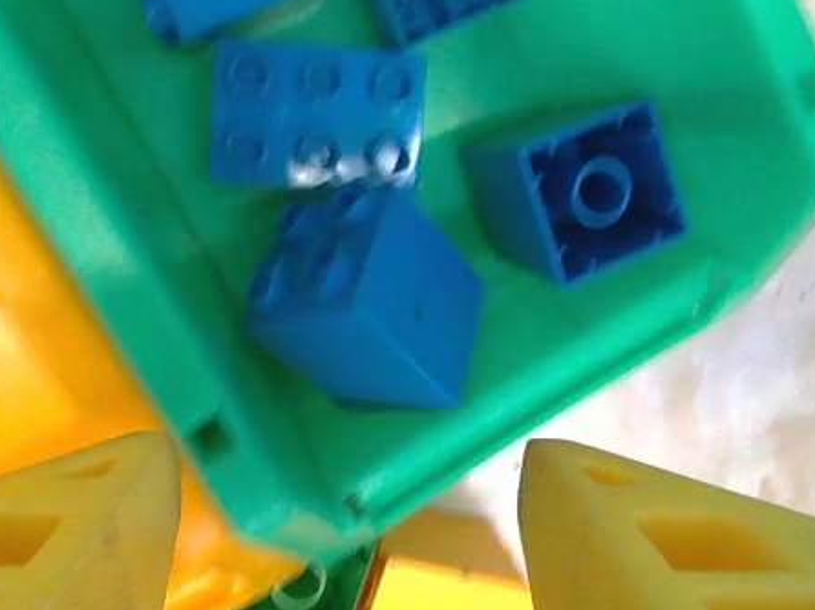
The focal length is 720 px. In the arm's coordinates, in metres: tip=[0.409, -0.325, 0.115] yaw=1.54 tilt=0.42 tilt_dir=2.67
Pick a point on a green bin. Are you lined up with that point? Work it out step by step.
Green bin: pixel (722, 4)
Spot straight below the gripper: (298, 354)
Offset right in the picture ≈ 0.066 m
Offset up in the picture ≈ 0.066 m
Picture right, in the arm's axes = (cos(yaw), sin(yaw)) = (cos(1.54), sin(1.54)) = (0.031, 1.000)
Picture up, in the arm's axes = (-sin(yaw), cos(yaw)) = (-1.000, 0.031)
Move = offset right · picture right + offset up · picture up = 0.066 · (0.031, 1.000) + 0.066 · (-1.000, 0.031) = (-0.064, 0.068) m
Goal = tip + move = (0.409, -0.325) + (-0.064, 0.068) = (0.345, -0.257) m
Length of the move = √((-0.064)² + 0.068²) = 0.093 m
Lined up (within 0.02 m)? 0.093 ≥ 0.02, so no
